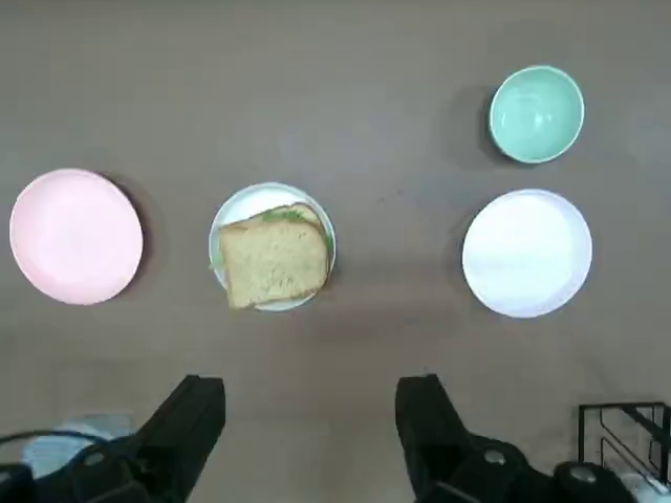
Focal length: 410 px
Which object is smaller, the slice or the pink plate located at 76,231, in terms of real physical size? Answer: The slice.
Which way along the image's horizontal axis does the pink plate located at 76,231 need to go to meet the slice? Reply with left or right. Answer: Right.
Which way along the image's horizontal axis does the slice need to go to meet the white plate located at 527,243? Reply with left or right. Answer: Right.
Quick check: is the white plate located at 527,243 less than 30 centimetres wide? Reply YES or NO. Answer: YES.
